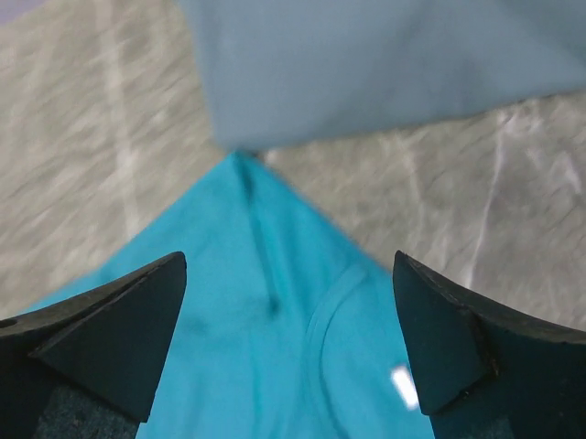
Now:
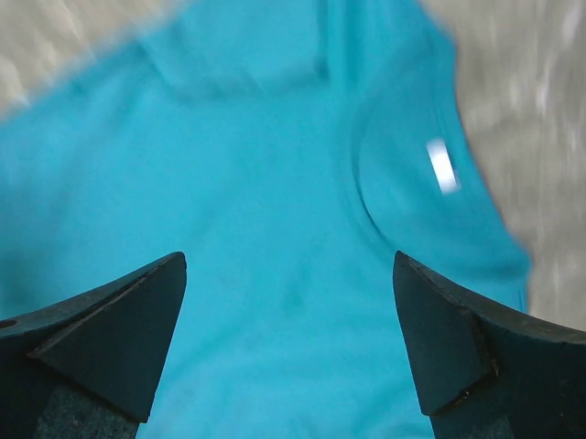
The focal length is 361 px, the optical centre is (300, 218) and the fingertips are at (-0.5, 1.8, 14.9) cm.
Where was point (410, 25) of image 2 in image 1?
[346, 257]
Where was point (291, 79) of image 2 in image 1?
[242, 319]
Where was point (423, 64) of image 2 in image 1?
[364, 289]
